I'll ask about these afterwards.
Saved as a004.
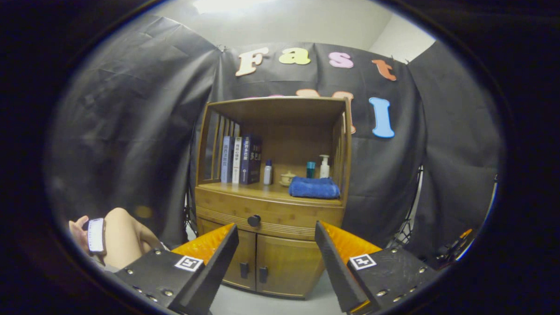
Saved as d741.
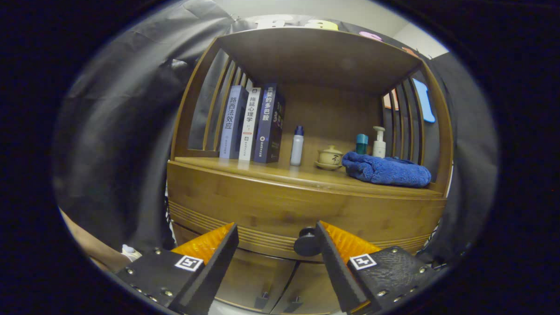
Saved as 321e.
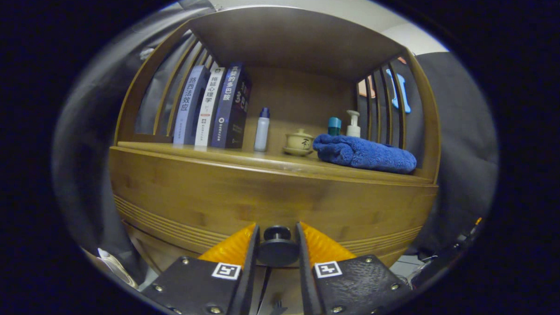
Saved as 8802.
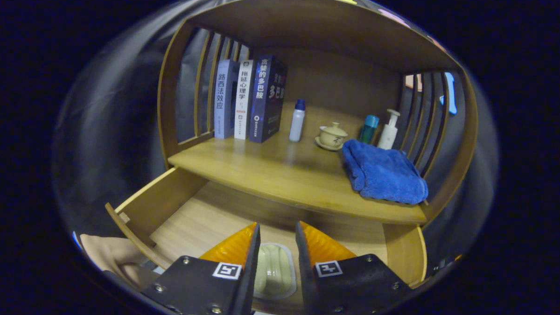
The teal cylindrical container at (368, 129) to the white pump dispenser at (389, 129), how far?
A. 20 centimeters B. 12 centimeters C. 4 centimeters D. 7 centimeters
D
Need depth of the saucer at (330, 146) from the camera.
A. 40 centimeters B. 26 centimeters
A
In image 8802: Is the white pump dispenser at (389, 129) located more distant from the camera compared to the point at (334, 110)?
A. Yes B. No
B
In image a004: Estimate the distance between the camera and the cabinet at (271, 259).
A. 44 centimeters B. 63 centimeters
A
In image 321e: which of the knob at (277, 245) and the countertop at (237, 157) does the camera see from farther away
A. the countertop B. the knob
A
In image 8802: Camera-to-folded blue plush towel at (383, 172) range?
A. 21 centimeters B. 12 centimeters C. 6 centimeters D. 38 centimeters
A
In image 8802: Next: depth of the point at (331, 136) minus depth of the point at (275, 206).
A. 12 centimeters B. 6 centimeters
B
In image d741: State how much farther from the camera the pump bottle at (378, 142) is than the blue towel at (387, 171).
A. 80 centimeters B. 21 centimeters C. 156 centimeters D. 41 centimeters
B
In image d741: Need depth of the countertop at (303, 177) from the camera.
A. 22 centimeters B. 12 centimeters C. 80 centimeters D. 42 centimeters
A
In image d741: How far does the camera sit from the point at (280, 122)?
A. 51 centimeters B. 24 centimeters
A
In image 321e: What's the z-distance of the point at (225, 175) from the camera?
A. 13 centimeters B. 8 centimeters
A
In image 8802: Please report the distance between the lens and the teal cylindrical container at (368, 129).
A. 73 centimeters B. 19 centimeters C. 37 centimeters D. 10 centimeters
C
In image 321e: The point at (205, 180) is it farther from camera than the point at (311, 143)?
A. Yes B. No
B
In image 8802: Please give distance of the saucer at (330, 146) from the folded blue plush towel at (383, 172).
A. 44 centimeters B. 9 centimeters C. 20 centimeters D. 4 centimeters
C
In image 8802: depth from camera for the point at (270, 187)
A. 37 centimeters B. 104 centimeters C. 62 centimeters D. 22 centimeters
D
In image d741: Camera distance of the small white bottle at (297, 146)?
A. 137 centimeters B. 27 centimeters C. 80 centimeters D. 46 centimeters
D
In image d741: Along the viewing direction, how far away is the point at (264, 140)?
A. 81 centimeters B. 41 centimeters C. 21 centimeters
B
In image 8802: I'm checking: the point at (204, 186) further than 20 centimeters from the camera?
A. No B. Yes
B
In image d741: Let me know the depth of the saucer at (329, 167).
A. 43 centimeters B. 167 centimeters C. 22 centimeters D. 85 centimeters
A
